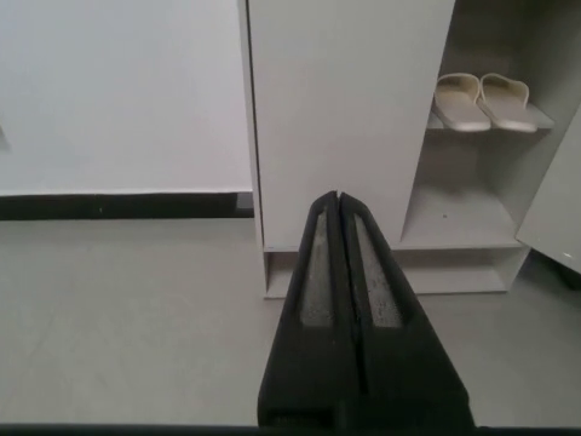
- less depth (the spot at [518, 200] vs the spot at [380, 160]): the spot at [380, 160]
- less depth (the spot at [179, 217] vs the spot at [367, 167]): the spot at [367, 167]
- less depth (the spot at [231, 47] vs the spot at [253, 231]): the spot at [231, 47]
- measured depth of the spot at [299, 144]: 631 millimeters
